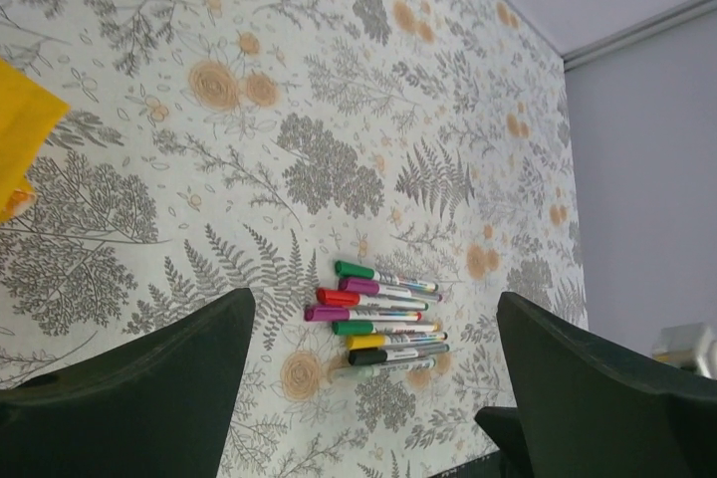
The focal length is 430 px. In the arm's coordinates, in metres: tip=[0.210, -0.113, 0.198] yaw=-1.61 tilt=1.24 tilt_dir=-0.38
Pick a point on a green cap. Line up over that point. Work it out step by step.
Green cap: pixel (348, 269)
Going straight down, the gripper lands at: (176, 316)
Error right in the picture ~ 0.144 m
Error up in the picture ~ 0.049 m
Picture right, in the arm's axes = (cos(yaw), sin(yaw)) = (cos(-1.61), sin(-1.61)) = (-0.039, -0.999)
Picture up, in the arm's axes = (-sin(yaw), cos(yaw)) = (0.999, -0.039)
Move = error right * picture right + error up * picture up = 0.144 * (-0.039, -0.999) + 0.049 * (0.999, -0.039) = (0.043, -0.146) m
Goal = tip + move = (0.210, -0.113) + (0.043, -0.146) = (0.253, -0.259) m
Distance to move = sqrt(0.043**2 + (-0.146)**2) = 0.152 m
Lined up already (within 0.02 m)? 0.152 >= 0.02, so no
